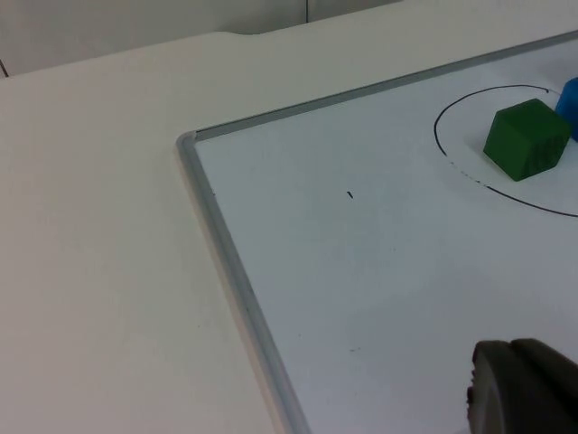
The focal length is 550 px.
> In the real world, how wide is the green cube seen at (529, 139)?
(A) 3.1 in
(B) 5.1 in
A
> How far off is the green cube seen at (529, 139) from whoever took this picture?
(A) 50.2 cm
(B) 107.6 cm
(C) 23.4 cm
A
